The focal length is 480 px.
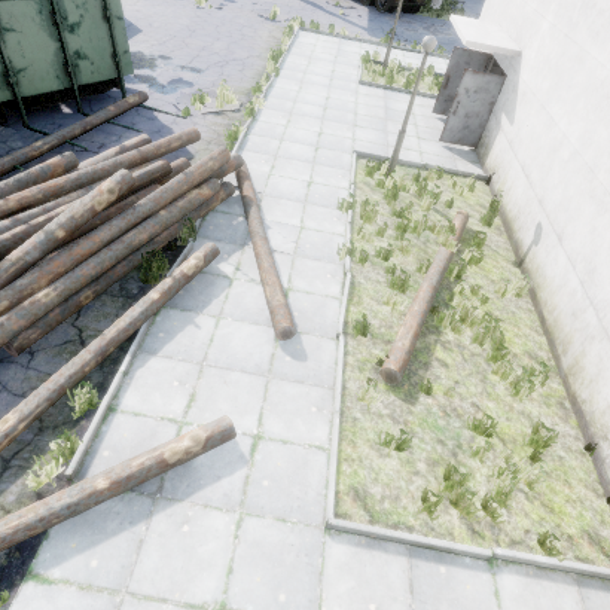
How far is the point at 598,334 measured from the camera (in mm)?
7315

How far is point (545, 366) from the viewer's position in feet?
25.3

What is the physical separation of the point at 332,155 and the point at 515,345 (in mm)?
7075

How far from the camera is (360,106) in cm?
1570

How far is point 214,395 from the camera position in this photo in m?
6.84

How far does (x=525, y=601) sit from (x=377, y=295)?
497cm

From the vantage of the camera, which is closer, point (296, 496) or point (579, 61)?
point (296, 496)

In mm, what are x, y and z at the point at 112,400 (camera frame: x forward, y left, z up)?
(6504, 2596, -1269)

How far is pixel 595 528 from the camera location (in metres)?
6.32

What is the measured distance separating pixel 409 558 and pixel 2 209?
25.3 feet

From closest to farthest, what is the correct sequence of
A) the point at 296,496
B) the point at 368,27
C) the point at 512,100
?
1. the point at 296,496
2. the point at 512,100
3. the point at 368,27

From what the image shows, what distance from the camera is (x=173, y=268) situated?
8.36m

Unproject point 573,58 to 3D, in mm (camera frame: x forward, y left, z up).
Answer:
(9360, -5450, 5018)

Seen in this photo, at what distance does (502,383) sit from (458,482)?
2.26 m

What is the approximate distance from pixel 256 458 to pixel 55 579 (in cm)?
241

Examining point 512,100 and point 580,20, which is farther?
point 512,100

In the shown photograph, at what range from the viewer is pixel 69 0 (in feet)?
36.1

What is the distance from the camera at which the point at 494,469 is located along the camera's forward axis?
6701mm

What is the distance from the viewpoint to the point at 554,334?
28.0ft

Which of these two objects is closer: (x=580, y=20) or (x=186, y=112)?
(x=580, y=20)

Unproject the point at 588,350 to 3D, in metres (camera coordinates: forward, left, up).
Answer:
(7.51, -4.42, -0.68)

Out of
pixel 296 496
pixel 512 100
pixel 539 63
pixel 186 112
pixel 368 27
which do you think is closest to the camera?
pixel 296 496

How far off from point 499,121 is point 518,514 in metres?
10.5
